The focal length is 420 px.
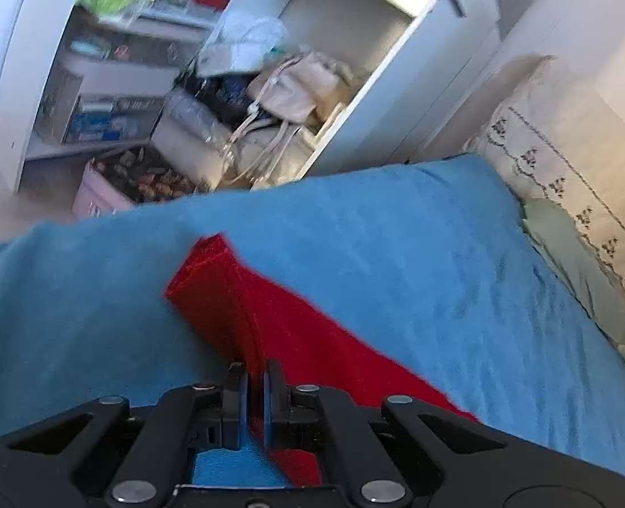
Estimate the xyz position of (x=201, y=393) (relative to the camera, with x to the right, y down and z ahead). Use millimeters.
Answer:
(-27, 35, 100)

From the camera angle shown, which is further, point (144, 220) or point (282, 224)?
point (282, 224)

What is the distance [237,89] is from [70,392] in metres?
0.83

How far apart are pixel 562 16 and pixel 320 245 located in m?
1.86

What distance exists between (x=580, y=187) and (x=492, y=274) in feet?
3.84

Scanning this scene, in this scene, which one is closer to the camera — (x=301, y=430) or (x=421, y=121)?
(x=301, y=430)

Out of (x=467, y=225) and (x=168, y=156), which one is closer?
(x=467, y=225)

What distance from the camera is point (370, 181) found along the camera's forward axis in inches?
18.73

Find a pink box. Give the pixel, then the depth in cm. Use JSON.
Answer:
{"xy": [106, 194], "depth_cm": 81.1}

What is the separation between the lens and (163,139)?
3.159 feet

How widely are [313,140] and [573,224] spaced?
37.41 inches

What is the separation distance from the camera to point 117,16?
0.62 metres

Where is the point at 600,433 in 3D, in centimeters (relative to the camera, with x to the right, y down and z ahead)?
(45.7, 26.5, 50.3)

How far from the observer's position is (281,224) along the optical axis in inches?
12.26

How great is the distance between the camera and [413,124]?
1.28 metres

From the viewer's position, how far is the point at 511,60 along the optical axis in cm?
152.5

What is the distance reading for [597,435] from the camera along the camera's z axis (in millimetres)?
490

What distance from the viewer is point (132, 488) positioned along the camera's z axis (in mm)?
56
